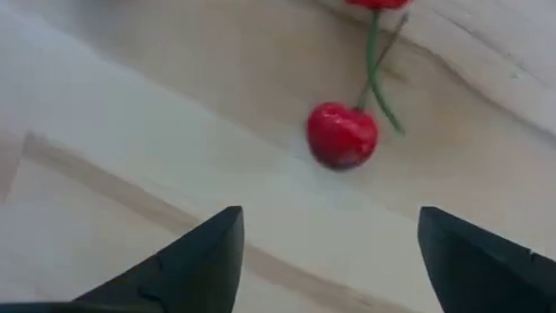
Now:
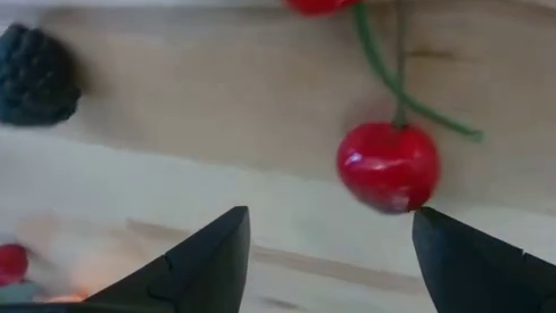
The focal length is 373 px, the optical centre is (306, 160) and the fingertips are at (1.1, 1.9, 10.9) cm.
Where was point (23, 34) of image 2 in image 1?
out of view
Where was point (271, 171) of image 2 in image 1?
[234, 120]
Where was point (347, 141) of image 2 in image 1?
[323, 107]
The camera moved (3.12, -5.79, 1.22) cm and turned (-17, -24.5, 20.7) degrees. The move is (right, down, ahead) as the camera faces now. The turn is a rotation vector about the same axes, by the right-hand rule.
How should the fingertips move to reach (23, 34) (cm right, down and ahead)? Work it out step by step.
Same point in image 1: out of view, so can't triangulate
Depth by eye ≈ 9.5 cm
Right of the camera = (x - centre x) × depth / focal length = (23 - 306) × 9.5 / 373 = -7.2 cm
Down from the camera = (y - centre y) × depth / focal length = (34 - 160) × 9.5 / 373 = -3.2 cm
From the fingertips = (right, down, depth) - fingertips = (-7.2, -3.2, 9.5) - (1.1, 1.9, 10.9) = (-8.3, -5.1, -1.4) cm
Between the fingers? no
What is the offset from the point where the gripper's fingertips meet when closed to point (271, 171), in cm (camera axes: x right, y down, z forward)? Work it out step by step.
Same point in image 1: (234, 120)
Lens distortion: small
Without the rotation = (234, 120) rotated by (17, 24.5, -20.7) degrees = (362, 3)
Disparity in y = 3 - 171 = -168 px
Pixels from centre = 3 - 160 = -157 px
Depth = (focal length × move down - pixels from centre × move ahead) / disparity = (373 × (-5.79) - (-157) × 1.22) / (-168) = (-2159.67 - (-191.54)) / (-168) = -1968.13 / (-168) = 11.7 cm
Right of the camera = (x - centre x) × depth / focal length = (271 - 306) × 11.7 / 373 = -1.1 cm
Down from the camera = (y - centre y) × depth / focal length = (171 - 160) × 11.7 / 373 = 0.3 cm
From the fingertips = (right, down, depth) - fingertips = (-1.1, 0.3, 11.7) - (1.1, 1.9, 10.9) = (-2.2, -1.6, 0.8) cm
Between the fingers? maybe
